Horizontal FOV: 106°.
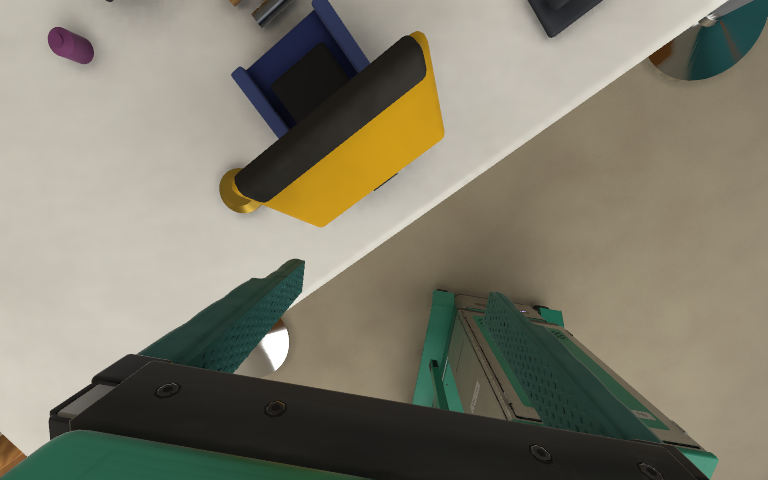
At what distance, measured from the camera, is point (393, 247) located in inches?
50.96

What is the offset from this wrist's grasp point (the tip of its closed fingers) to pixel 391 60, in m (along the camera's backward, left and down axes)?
(0.041, 0.003, -0.137)

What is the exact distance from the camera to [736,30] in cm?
104.8

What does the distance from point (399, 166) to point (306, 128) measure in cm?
12.5

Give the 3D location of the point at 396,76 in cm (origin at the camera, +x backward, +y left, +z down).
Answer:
(-16.7, -0.7, -9.4)

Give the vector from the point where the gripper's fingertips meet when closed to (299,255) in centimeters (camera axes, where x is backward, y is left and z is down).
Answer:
(-18.4, 12.0, -1.5)

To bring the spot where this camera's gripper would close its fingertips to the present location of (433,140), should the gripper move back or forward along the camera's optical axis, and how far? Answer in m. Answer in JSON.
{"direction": "forward", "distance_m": 0.071}

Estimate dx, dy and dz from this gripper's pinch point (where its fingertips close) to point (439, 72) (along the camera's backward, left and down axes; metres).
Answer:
(-0.132, -0.057, -0.229)

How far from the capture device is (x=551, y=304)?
4.322ft

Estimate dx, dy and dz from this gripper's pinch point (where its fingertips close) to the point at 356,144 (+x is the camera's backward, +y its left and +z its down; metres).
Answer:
(-0.014, 0.028, -0.108)

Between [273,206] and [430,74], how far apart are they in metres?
0.150

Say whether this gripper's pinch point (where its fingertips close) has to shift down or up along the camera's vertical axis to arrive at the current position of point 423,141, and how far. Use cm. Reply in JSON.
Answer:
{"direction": "up", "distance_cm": 12.6}

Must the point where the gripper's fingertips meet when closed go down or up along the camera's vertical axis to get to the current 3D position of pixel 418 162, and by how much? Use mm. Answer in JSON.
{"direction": "up", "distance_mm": 131}

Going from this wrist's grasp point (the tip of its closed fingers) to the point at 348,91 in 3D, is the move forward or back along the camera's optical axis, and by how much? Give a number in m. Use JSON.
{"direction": "back", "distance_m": 0.036}

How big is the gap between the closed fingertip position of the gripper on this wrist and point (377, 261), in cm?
110.8

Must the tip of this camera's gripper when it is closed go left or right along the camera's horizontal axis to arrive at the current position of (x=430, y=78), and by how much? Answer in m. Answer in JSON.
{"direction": "right", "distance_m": 0.025}

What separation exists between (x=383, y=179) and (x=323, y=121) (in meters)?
0.122

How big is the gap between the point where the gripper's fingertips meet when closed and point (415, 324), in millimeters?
1222

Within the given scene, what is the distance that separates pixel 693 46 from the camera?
1062 mm

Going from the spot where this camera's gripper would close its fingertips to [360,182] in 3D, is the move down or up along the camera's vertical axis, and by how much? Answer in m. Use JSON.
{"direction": "up", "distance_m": 0.089}
